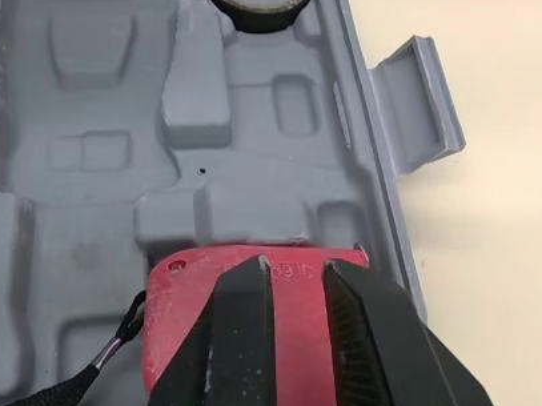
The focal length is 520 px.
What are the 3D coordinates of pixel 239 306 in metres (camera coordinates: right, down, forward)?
(-0.005, 0.015, 0.074)

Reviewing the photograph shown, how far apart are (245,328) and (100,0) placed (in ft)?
0.502

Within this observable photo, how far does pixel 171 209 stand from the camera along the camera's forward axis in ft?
0.474

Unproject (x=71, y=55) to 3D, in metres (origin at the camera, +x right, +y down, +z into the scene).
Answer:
(-0.065, -0.048, 0.168)

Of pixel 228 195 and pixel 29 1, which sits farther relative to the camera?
pixel 29 1

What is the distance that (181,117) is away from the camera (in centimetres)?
15.3

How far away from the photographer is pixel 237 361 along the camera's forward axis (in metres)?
0.064

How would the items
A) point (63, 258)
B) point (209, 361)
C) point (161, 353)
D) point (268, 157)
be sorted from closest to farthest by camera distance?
point (209, 361) → point (161, 353) → point (63, 258) → point (268, 157)

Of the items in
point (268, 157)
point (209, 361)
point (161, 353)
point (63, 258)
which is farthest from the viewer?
point (268, 157)

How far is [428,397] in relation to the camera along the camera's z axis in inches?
2.38

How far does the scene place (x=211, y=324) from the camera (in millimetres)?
71

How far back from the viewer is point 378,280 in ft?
0.267

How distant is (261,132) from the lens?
0.164 meters

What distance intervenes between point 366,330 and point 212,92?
109mm

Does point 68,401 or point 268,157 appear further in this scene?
point 268,157

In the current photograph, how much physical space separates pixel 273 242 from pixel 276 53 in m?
0.072

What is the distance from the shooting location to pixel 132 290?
0.448ft

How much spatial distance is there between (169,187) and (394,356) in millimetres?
101

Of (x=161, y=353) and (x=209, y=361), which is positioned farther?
(x=161, y=353)

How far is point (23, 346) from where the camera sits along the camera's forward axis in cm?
12.2

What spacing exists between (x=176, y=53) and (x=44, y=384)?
10.4cm

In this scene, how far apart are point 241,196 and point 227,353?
0.086m

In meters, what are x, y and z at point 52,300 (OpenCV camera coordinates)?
(-0.057, 0.025, 0.132)
